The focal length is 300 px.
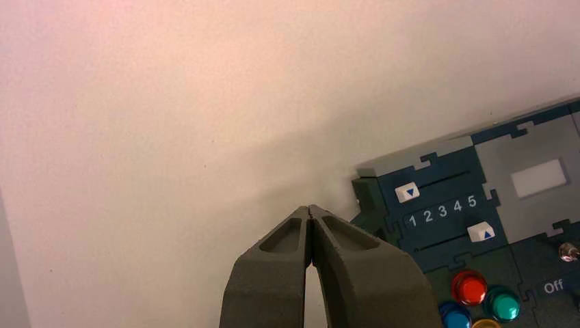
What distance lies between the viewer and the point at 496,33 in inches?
14.50

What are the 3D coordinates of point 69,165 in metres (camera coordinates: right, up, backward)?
(-0.277, -0.002, -0.369)

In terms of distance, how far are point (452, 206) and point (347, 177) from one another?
0.122m

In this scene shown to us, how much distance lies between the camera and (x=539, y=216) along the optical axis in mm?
276

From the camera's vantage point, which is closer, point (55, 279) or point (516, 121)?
point (516, 121)

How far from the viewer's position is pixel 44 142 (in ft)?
1.219

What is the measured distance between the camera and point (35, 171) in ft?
1.215

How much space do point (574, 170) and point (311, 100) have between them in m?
0.272

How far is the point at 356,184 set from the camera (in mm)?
326

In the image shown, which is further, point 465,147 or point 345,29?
point 345,29

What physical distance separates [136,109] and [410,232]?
13.62 inches

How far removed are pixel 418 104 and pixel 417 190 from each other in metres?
0.140

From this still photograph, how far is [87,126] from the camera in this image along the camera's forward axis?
371mm

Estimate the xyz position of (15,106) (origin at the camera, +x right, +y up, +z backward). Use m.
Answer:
(-0.350, 0.075, -0.375)

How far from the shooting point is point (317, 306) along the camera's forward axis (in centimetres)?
35.1

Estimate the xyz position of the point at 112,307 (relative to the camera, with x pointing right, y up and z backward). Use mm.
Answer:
(-216, -176, -359)

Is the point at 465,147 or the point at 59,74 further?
the point at 59,74

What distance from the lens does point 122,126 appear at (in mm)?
370

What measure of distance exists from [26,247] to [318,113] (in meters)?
0.400

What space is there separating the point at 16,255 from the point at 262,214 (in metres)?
0.312

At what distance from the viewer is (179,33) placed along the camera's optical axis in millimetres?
373
